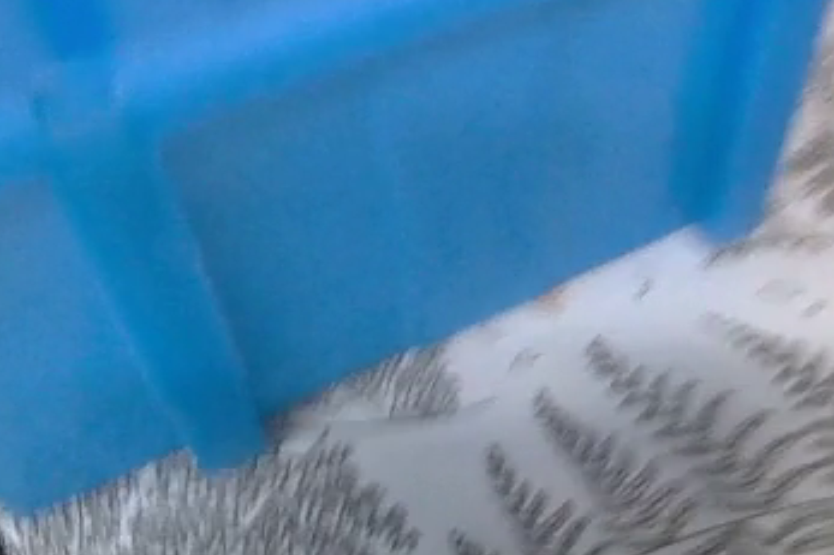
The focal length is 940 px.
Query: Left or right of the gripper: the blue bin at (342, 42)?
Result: Left
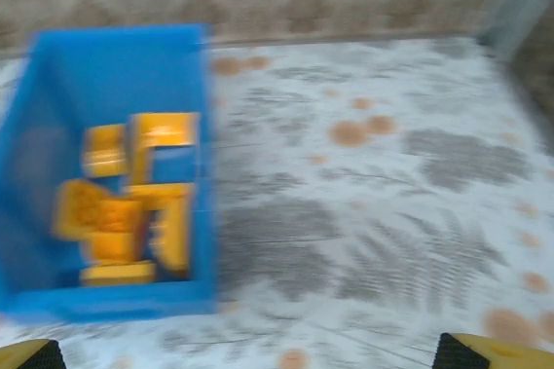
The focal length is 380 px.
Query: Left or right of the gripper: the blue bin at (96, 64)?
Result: Left
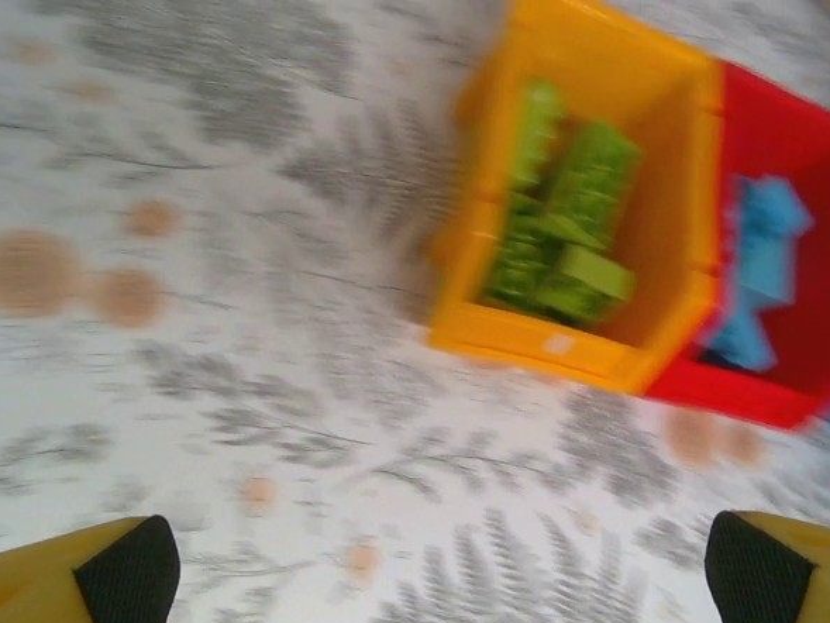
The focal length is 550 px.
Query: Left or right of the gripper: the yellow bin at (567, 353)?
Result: Right
